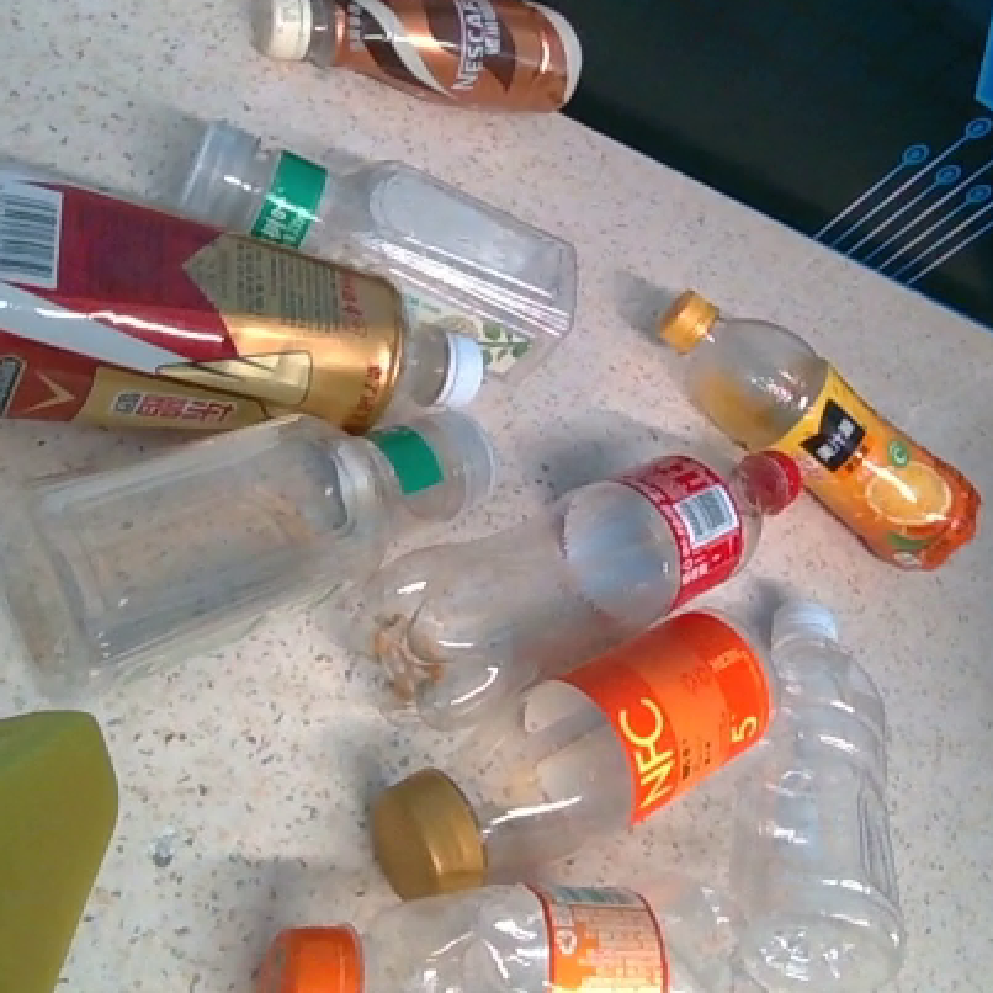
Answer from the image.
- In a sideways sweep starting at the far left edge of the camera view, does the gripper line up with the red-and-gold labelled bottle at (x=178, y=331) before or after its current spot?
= before
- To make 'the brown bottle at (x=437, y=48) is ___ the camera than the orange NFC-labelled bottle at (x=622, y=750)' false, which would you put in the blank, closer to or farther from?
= closer to
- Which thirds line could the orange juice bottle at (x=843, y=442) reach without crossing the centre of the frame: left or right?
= right
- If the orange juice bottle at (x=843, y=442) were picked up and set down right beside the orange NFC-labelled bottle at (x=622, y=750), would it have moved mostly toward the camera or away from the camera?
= toward the camera
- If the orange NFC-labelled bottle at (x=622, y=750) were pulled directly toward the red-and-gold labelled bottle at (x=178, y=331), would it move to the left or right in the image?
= left
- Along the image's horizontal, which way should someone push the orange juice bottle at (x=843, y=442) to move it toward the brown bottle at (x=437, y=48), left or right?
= left
